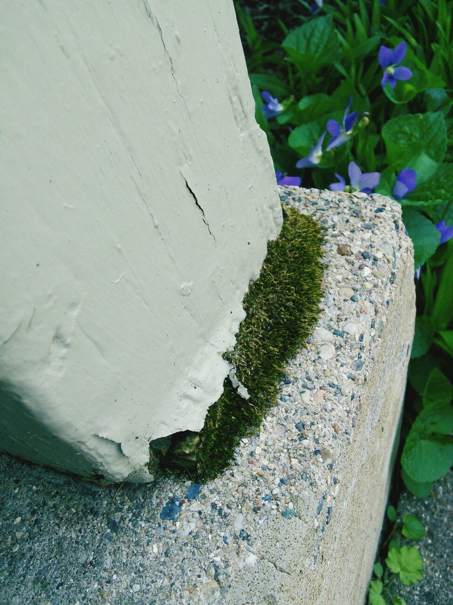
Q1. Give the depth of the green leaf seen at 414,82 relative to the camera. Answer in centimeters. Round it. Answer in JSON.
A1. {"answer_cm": 38}

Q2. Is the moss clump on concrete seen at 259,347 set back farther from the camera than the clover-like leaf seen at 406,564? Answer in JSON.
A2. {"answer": false}

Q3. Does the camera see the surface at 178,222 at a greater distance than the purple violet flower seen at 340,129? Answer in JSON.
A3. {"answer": false}

